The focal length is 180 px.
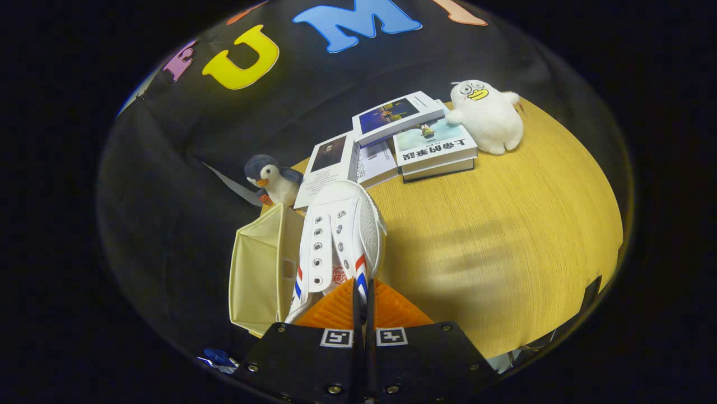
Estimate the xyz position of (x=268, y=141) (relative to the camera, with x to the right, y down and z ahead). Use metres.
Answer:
(-0.445, -0.360, 0.720)

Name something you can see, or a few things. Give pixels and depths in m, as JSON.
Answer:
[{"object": "cream fabric storage box", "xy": [257, 269], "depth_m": 0.379}, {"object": "small penguin plush", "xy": [271, 179], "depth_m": 0.473}, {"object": "white canvas shoe", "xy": [339, 235], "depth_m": 0.155}, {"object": "white duck plush", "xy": [488, 115], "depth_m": 0.255}, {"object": "wooden table", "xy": [504, 235], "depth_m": 0.252}]

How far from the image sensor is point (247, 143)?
0.706 meters

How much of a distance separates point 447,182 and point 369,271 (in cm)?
30.7

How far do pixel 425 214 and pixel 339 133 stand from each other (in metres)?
0.586

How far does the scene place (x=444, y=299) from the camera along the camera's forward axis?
0.844ft

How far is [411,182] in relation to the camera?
0.410 metres

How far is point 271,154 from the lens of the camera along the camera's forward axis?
0.784 meters

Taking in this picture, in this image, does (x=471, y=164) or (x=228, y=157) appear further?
(x=228, y=157)

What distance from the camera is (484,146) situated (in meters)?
0.316

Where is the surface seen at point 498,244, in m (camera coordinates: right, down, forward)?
(0.233, 0.071, 0.252)

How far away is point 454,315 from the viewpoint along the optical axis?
9.22 inches

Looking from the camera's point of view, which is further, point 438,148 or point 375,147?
point 375,147

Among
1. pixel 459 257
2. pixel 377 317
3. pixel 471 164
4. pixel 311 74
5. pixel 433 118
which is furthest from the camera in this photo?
pixel 311 74

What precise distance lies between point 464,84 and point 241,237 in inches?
26.17

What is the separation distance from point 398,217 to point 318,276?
0.270 m

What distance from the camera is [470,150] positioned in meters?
0.296

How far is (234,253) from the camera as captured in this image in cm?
34.0
